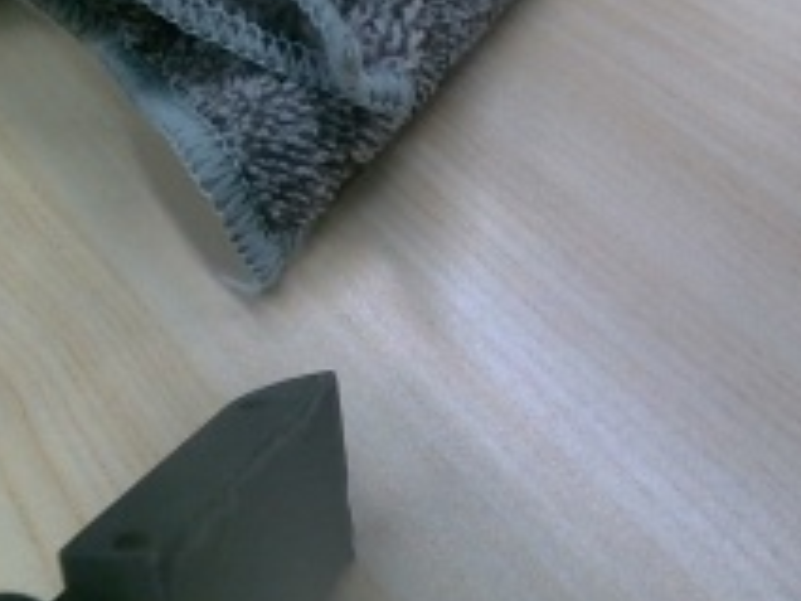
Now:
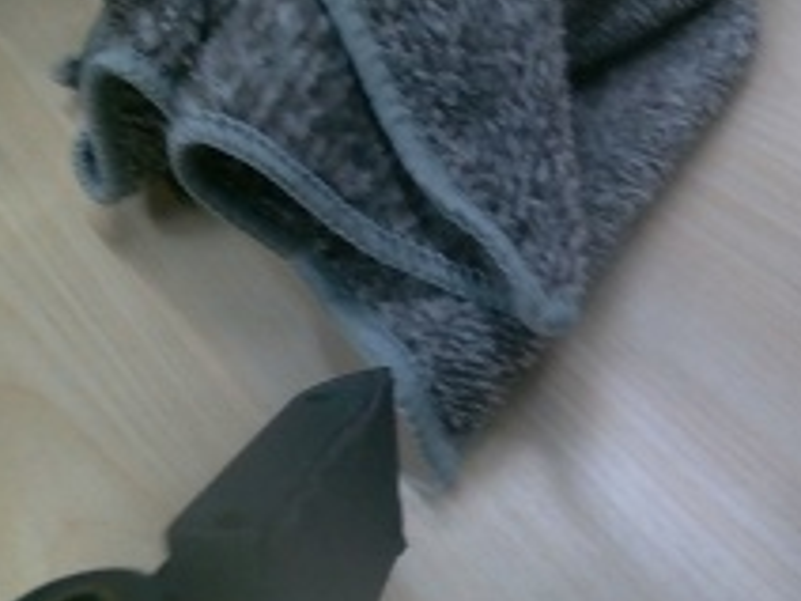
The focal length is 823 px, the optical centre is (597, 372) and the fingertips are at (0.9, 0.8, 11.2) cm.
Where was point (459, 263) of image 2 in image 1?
[278, 36]
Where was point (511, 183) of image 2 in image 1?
out of view
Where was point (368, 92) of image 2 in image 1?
out of view
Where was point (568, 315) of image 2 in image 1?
[399, 89]
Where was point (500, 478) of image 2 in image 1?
[333, 284]
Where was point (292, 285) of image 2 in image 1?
[98, 80]
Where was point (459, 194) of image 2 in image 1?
out of view
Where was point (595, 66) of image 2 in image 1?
out of view
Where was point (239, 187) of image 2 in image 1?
out of view
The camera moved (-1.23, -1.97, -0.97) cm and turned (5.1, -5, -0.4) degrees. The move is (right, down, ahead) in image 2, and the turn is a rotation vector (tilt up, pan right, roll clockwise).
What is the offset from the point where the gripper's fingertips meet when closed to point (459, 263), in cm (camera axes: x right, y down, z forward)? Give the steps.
Same point in image 1: (278, 36)
Lens distortion: small
Corrected for the turn = (278, 36) rotated by (-5.1, 5, 0.4) degrees = (368, 125)
Shift in y = 125 - 263 = -138 px
Pixels from centre = 125 - 372 = -247 px
Depth = (focal length * move down - pixels from centre * move ahead) / shift = (823 * (-1.97) - (-247) * (-0.97)) / (-138) = (-1621.31 - 239.59) / (-138) = -1860.9 / (-138) = 13.5 cm
Right of the camera = (x - centre x) * depth / focal length = (459 - 597) * 13.5 / 823 = -2.3 cm
Down from the camera = (y - centre y) * depth / focal length = (263 - 372) * 13.5 / 823 = -1.8 cm
Offset = (right, down, depth) - fingertips = (-2.3, -1.8, 13.5) - (0.9, 0.8, 11.2) = (-3.2, -2.6, 2.3) cm
Between the fingers? no
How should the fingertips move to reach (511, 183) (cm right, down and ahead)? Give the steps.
Same point in image 1: out of view, so can't triangulate
Depth ~ 13.0 cm
Right of the camera = (x - centre x) * depth / focal length = (511 - 597) * 13.0 / 823 = -1.4 cm
Down from the camera = (y - centre y) * depth / focal length = (183 - 372) * 13.0 / 823 = -3.0 cm
Offset = (right, down, depth) - fingertips = (-1.4, -3.0, 13.0) - (0.9, 0.8, 11.2) = (-2.3, -3.8, 1.8) cm
Between the fingers? no
